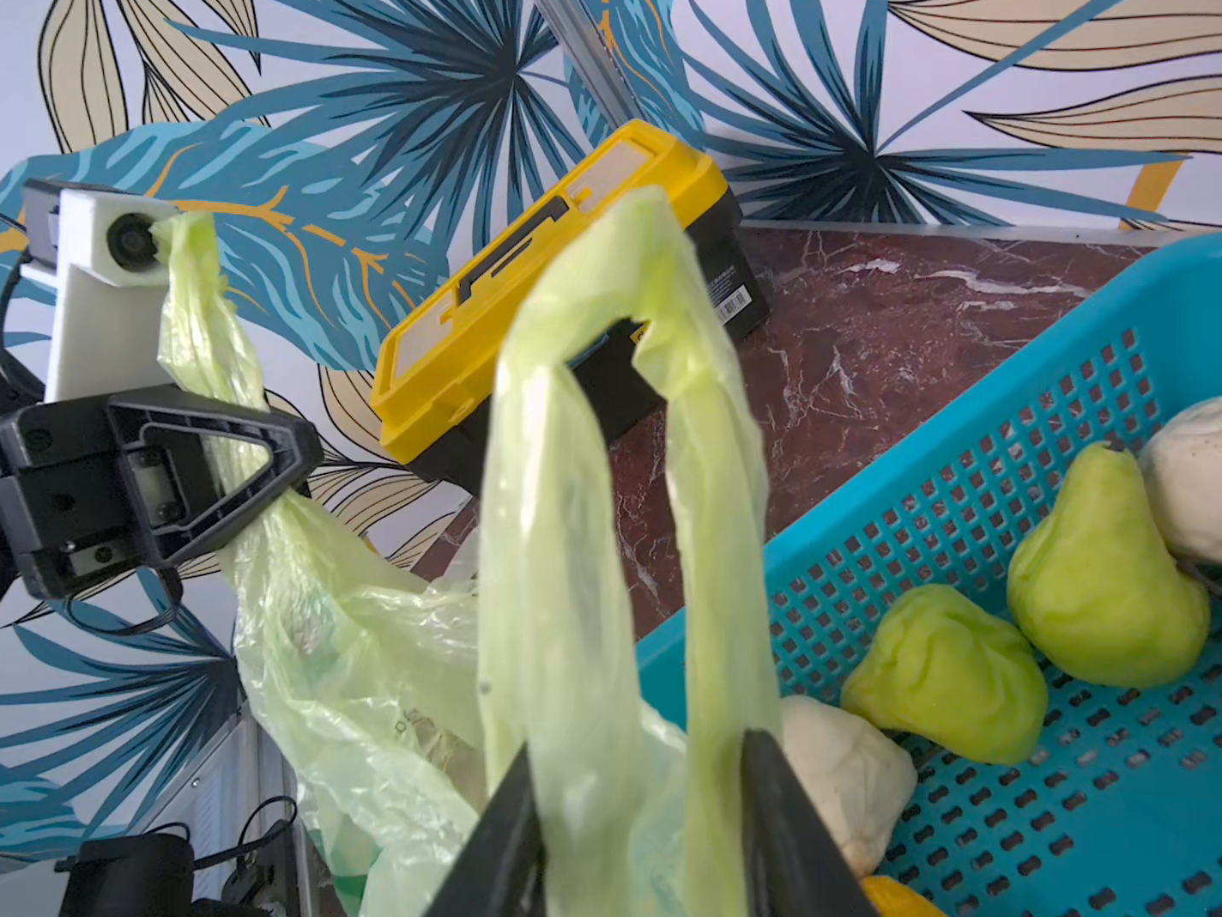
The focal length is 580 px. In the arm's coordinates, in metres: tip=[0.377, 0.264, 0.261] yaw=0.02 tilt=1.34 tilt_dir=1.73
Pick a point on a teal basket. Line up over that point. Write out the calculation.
Teal basket: pixel (1198, 818)
Where the gripper would land: (646, 760)
Gap right in the picture ≈ 0.107 m
Gap up in the picture ≈ 0.038 m (measured parallel to the ground, though from here the point appears below the landing spot)
Picture right, in the arm's axes = (cos(yaw), sin(yaw)) = (cos(0.02), sin(0.02)) = (1.000, 0.020)
Picture up, in the arm's axes = (-sin(yaw), cos(yaw)) = (-0.020, 1.000)
Move = gap right × picture right + gap up × picture up = 0.107 × (1.000, 0.020) + 0.038 × (-0.020, 1.000) = (0.106, 0.040) m
New position = tip + move = (0.377, 0.264) + (0.106, 0.040) = (0.483, 0.304) m
Distance to move = √(0.106² + 0.040²) = 0.113 m
Already lined up (within 0.02 m)? 0.113 ≥ 0.02, so no
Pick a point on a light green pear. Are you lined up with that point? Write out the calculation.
Light green pear: pixel (1100, 597)
Where the gripper would land: (646, 760)
Gap right in the picture ≈ 0.106 m
Gap up in the picture ≈ 0.095 m
Picture right, in the arm's axes = (cos(yaw), sin(yaw)) = (cos(0.02), sin(0.02)) = (1.000, 0.020)
Picture up, in the arm's axes = (-sin(yaw), cos(yaw)) = (-0.020, 1.000)
Move = gap right × picture right + gap up × picture up = 0.106 × (1.000, 0.020) + 0.095 × (-0.020, 1.000) = (0.104, 0.097) m
New position = tip + move = (0.377, 0.264) + (0.104, 0.097) = (0.481, 0.361) m
Distance to move = √(0.104² + 0.097²) = 0.142 m
Lined up (within 0.02 m)? 0.142 ≥ 0.02, so no
